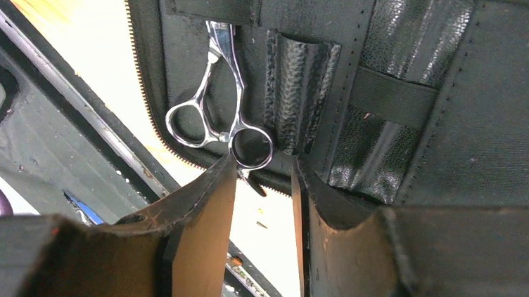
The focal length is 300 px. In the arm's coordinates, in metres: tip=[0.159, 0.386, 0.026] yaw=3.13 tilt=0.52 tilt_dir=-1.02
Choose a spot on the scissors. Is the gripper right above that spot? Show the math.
Scissors: pixel (221, 30)
Going straight down, the gripper lands at: (262, 163)
Offset right in the picture ~ -0.016 m
Offset up in the picture ~ 0.063 m
Picture right, in the arm's axes = (cos(yaw), sin(yaw)) = (cos(3.13), sin(3.13)) = (-1.000, 0.012)
Picture up, in the arm's axes = (-sin(yaw), cos(yaw)) = (-0.012, -1.000)
Move = offset right * picture right + offset up * picture up = -0.016 * (-1.000, 0.012) + 0.063 * (-0.012, -1.000) = (0.015, -0.063) m
New position = tip + move = (0.159, 0.386) + (0.015, -0.063) = (0.174, 0.323) m
Distance to move = sqrt(0.015**2 + (-0.063)**2) = 0.065 m
Lined up (within 0.02 m)? 0.065 >= 0.02, so no
